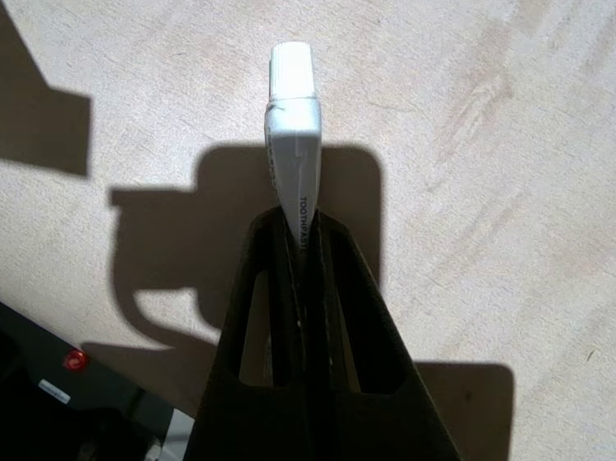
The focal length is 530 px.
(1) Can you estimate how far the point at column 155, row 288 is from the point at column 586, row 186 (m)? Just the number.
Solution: 0.108
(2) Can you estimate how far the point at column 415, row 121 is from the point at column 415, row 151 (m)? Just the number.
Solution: 0.007
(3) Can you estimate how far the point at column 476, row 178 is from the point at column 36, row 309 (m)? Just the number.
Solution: 0.114
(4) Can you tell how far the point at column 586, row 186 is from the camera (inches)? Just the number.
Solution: 5.4
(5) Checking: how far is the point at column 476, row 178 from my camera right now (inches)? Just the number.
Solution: 5.2
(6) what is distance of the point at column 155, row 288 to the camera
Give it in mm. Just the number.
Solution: 126
